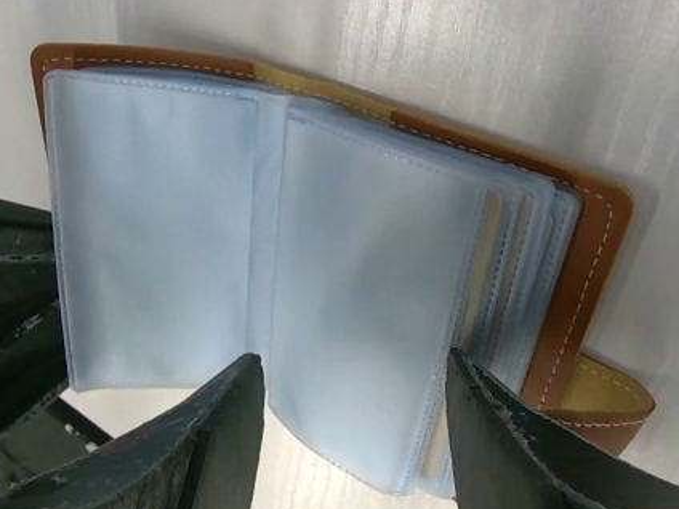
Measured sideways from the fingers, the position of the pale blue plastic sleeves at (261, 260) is 2.6 cm to the left.
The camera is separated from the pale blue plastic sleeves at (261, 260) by 17.4 cm.
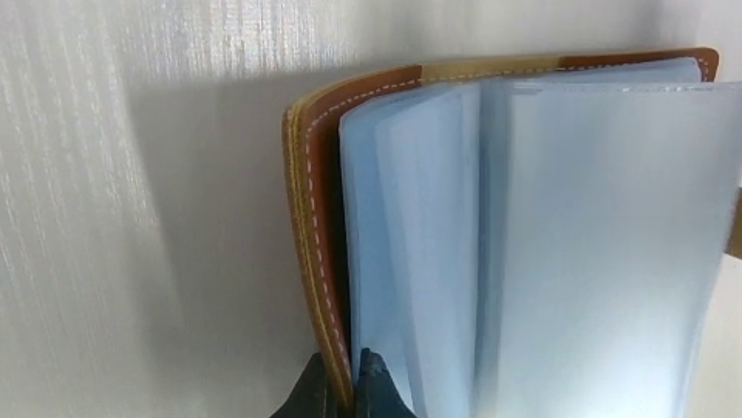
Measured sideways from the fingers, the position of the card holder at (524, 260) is 4.2 cm to the right.
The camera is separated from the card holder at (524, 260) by 14.6 cm.
